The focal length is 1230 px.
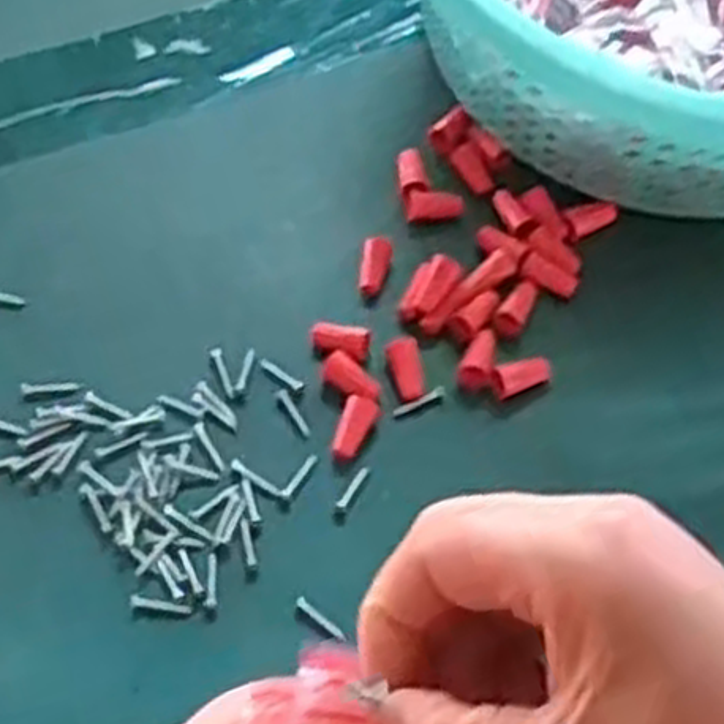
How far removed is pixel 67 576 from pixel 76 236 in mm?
147

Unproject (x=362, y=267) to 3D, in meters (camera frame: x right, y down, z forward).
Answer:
(0.000, -0.037, 0.486)

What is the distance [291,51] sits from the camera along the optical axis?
566 mm

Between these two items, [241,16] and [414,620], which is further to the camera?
[241,16]

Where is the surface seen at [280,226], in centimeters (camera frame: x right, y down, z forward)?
(-3.3, -5.5, 50.7)

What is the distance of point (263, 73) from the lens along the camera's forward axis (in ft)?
1.84

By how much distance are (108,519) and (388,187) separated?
18.3cm

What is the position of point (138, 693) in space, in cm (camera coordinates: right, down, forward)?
(-7.4, 11.0, 40.1)

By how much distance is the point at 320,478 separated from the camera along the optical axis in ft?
1.46

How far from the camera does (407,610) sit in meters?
0.29

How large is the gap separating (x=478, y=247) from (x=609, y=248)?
53mm

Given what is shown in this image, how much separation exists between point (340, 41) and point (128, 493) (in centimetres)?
24.3

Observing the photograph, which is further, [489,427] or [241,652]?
[489,427]

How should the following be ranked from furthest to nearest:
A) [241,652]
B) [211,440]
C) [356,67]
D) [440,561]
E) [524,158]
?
[356,67], [524,158], [211,440], [241,652], [440,561]

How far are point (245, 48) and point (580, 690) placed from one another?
382mm

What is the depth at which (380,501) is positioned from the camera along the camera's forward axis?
441mm

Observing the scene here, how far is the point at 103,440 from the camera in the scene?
1.480 feet

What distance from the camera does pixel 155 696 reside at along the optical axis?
401 mm

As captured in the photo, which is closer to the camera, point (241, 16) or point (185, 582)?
point (185, 582)

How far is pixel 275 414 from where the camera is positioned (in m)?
0.46

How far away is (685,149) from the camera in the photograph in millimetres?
448

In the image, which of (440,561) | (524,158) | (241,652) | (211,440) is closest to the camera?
(440,561)

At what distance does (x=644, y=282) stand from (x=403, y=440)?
0.411 ft
